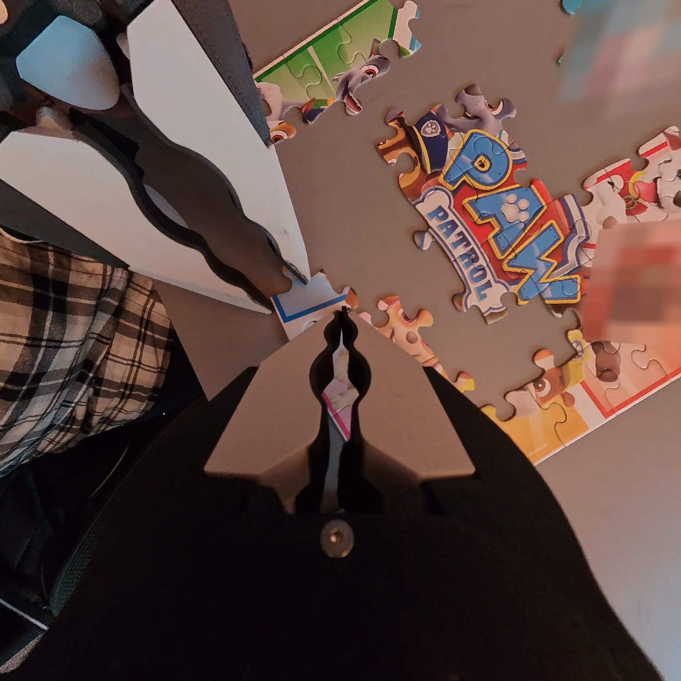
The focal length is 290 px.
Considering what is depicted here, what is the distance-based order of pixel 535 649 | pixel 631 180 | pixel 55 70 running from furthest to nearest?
1. pixel 631 180
2. pixel 55 70
3. pixel 535 649

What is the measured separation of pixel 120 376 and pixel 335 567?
323 mm

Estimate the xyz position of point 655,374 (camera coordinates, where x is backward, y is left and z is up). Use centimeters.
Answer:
(-15.3, -16.9, -1.8)

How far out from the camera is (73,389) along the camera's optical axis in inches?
10.48

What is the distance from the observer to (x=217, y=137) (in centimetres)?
9.4

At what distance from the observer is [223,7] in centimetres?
7.7

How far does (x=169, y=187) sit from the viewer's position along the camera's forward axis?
0.159 m

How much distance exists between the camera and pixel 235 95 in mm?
89

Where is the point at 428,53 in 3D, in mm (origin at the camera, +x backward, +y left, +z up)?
(-158, -49, 159)

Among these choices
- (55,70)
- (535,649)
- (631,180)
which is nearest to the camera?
(535,649)

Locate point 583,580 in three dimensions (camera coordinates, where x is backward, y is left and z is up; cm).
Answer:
(-4.8, -4.1, -4.0)

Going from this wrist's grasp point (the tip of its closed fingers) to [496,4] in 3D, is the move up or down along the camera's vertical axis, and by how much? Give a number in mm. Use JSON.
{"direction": "up", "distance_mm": 171}

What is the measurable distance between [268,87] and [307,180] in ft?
0.186

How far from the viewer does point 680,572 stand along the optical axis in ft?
0.494

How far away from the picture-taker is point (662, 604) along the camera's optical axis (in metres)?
0.150

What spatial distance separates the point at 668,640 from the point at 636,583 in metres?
0.033

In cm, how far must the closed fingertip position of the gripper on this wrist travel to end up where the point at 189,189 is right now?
11.0

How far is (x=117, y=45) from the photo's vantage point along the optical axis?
3.28 inches

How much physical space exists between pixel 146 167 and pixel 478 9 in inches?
8.03

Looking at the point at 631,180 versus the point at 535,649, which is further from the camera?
the point at 631,180

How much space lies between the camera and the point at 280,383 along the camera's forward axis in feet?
0.289

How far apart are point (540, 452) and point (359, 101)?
0.216m

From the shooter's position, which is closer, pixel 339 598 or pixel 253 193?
pixel 339 598

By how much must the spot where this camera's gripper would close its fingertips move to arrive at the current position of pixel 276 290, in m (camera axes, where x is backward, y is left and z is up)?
(-0.005, 0.036, 0.013)

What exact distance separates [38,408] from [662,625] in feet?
1.432

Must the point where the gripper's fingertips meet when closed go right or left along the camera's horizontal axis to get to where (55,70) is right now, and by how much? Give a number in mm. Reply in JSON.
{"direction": "left", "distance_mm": 84}

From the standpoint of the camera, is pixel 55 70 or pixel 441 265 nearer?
pixel 55 70
